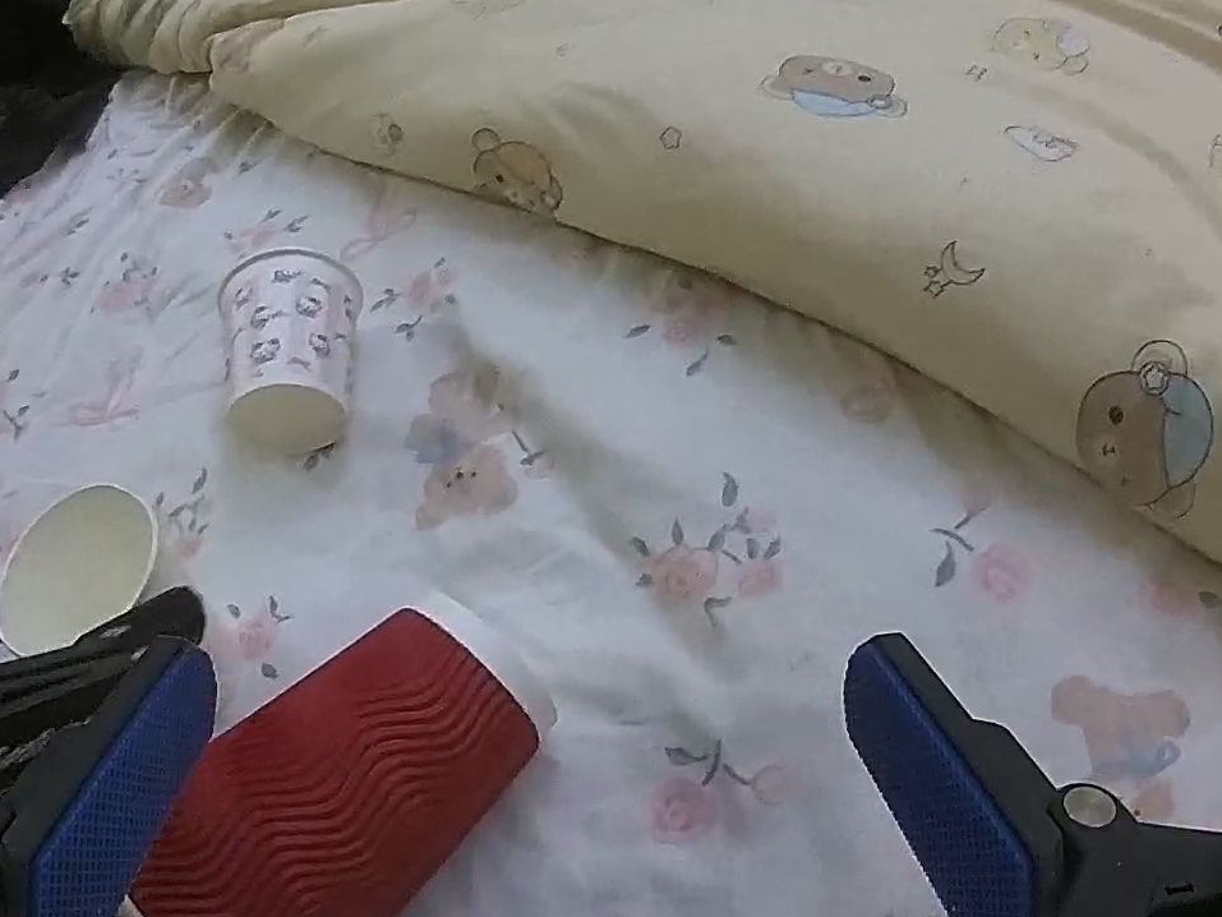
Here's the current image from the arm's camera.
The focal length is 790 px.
Question: Give me the width of the patterned cup, please.
Answer: 5.5cm

Question: Give an estimate of the overall length of the patterned cup.
Answer: 9.2cm

Question: distance the yellow duvet near 1010,64 and the patterned cup near 287,302
Answer: 34.1cm

Question: What's the depth to the yellow duvet?
Answer: 27.8cm

